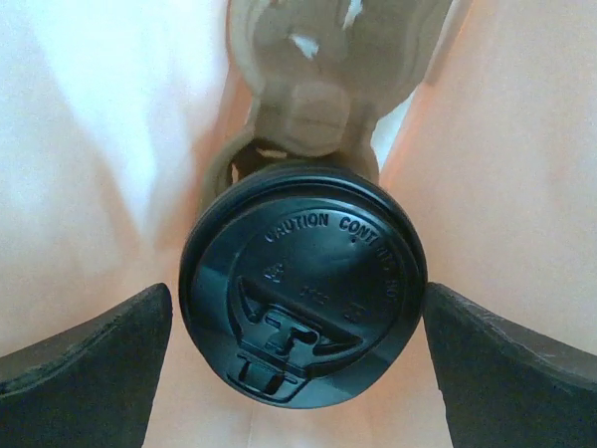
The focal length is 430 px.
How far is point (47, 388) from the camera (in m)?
0.076
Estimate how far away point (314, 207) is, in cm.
12.9
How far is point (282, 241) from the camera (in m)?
0.134
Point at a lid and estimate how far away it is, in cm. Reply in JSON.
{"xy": [303, 268], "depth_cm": 13.8}
